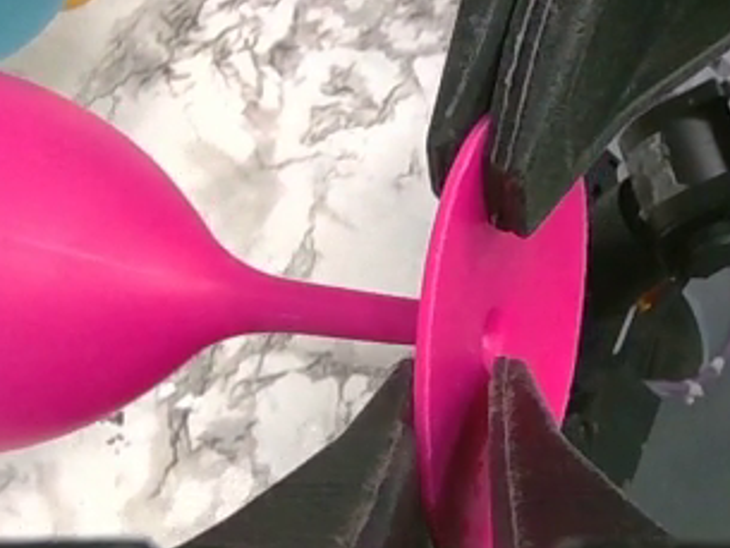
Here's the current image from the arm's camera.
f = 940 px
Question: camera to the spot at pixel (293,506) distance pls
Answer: Around 9 centimetres.

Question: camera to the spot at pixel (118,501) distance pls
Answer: Around 39 centimetres.

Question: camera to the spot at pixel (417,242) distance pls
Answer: Around 52 centimetres.

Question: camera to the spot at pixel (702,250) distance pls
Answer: Around 46 centimetres.

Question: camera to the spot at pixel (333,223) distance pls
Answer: Around 50 centimetres.

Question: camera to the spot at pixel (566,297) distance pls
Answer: Around 16 centimetres.

